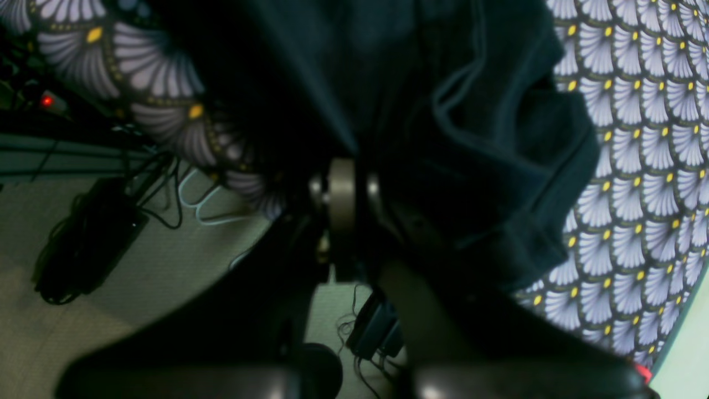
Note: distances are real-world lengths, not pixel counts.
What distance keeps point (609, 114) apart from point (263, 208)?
0.203 meters

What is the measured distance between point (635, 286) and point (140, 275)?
889mm

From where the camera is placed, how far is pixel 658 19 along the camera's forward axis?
0.599 feet

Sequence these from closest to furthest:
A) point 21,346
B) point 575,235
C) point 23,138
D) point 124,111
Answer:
point 124,111 → point 575,235 → point 23,138 → point 21,346

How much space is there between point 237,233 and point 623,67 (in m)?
0.761

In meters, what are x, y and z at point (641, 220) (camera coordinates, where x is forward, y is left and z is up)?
(0.190, -0.182, -0.013)

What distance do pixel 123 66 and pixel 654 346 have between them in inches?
13.47

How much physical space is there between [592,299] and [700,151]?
0.409 feet

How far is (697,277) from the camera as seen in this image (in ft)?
0.687

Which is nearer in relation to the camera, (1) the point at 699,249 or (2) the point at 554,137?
(2) the point at 554,137

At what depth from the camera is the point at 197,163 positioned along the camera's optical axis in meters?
0.120

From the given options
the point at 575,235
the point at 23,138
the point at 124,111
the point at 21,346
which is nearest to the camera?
the point at 124,111

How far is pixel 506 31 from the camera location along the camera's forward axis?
0.421 feet

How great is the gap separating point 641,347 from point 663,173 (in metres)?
0.117

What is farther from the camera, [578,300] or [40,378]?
[40,378]

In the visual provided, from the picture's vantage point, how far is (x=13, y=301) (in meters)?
0.652

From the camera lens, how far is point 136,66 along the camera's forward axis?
4.31 inches

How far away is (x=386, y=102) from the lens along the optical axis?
0.115m

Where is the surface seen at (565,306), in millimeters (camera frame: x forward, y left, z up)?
(181, -127, -64)

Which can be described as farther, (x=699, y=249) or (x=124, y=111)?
(x=699, y=249)

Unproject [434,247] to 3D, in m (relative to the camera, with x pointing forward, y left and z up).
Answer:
(0.074, -0.020, -0.012)

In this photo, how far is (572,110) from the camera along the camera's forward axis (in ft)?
0.425

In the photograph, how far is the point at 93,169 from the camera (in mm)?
449
